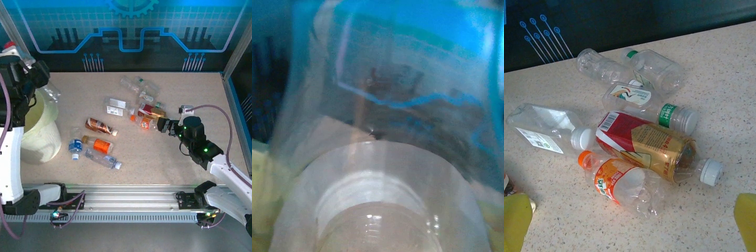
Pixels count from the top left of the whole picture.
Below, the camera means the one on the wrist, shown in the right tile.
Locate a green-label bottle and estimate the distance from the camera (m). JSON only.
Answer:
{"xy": [652, 102], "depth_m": 0.326}

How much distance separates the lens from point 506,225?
7.5cm

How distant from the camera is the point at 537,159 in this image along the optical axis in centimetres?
41.0

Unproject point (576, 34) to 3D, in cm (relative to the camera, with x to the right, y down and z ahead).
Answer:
(-14.9, -25.4, 57.3)

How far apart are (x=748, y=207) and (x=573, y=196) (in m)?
0.298

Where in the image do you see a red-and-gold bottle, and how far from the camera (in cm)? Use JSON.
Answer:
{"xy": [649, 144], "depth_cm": 26.9}

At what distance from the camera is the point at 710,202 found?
262 millimetres

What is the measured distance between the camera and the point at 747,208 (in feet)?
0.276

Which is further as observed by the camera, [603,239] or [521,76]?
[521,76]

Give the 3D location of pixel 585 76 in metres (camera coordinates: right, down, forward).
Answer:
(-0.116, -0.128, 0.537)

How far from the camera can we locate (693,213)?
260 mm

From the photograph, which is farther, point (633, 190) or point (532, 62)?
point (532, 62)

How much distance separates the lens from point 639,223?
0.899 ft

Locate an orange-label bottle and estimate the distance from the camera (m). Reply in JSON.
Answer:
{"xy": [623, 183], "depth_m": 0.251}

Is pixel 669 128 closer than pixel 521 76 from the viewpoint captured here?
Yes

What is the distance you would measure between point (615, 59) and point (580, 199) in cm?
36.3

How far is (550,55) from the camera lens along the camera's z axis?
2.121ft

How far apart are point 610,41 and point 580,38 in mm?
85

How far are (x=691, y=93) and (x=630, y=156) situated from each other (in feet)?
0.598

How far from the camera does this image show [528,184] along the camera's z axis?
378mm
